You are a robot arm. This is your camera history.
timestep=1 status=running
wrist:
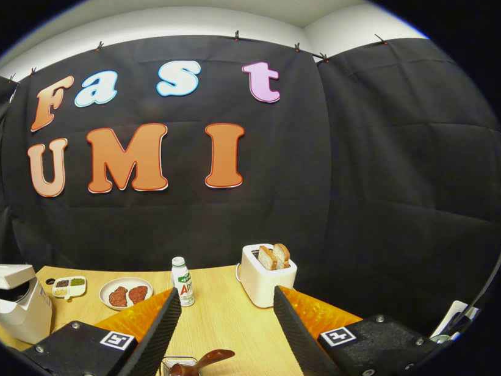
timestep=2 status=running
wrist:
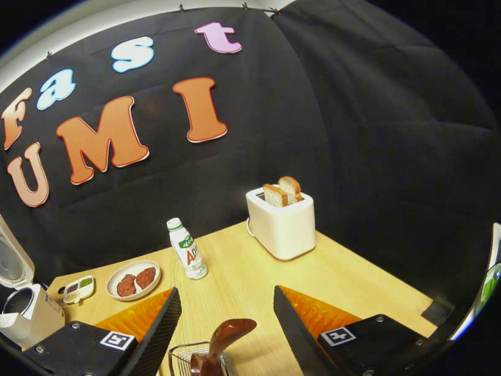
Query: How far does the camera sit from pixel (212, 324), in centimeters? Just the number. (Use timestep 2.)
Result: 27.8
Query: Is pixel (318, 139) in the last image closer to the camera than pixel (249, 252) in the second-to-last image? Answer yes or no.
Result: No
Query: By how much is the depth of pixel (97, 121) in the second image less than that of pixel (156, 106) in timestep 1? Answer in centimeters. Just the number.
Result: 14.6
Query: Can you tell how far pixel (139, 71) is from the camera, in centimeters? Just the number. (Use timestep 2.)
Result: 55.7
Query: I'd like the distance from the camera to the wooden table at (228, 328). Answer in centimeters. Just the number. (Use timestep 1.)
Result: 37.4
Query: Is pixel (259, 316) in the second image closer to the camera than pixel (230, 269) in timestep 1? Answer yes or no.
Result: Yes
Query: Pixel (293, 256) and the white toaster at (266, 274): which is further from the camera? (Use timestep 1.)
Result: pixel (293, 256)
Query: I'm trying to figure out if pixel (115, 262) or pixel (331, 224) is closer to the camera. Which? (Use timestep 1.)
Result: pixel (115, 262)
